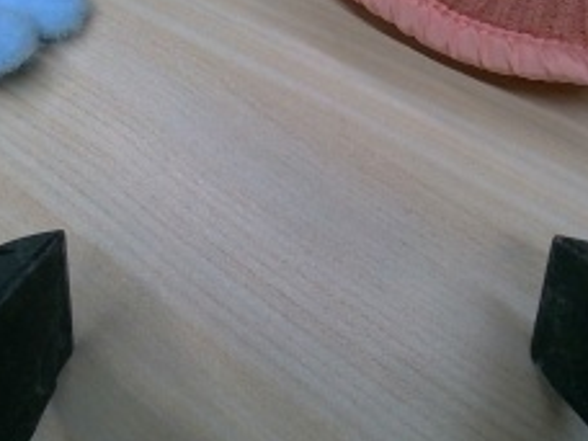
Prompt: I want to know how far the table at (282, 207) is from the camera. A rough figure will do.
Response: Estimated at 12 centimetres.

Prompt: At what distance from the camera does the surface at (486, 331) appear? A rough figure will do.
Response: I'd say 11 centimetres.

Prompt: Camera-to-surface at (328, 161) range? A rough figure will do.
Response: Approximately 12 centimetres.

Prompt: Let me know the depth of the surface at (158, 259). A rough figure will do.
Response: The depth is 11 centimetres.

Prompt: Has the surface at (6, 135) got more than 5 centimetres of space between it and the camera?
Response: Yes.

